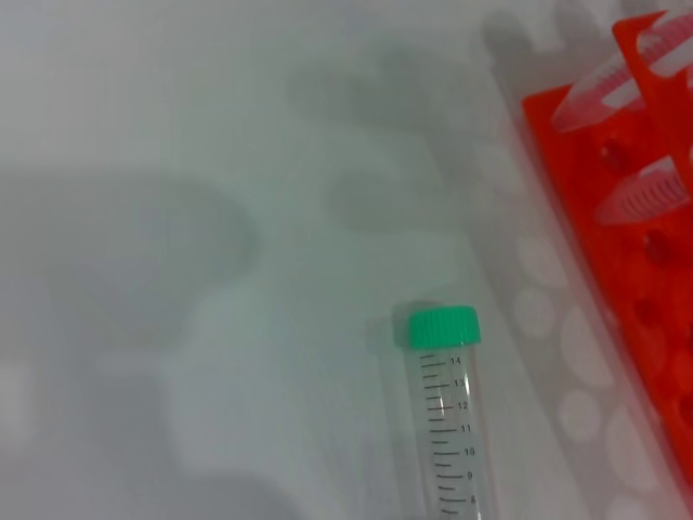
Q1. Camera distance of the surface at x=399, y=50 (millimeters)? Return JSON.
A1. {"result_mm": 219}

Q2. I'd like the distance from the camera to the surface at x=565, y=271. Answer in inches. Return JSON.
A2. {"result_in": 8.7}

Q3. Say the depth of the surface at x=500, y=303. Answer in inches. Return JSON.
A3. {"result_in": 8.2}

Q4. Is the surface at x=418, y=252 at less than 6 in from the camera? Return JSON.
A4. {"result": false}

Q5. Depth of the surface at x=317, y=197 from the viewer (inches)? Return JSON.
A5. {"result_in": 7.7}

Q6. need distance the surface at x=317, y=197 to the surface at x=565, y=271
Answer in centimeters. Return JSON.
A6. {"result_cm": 8.9}

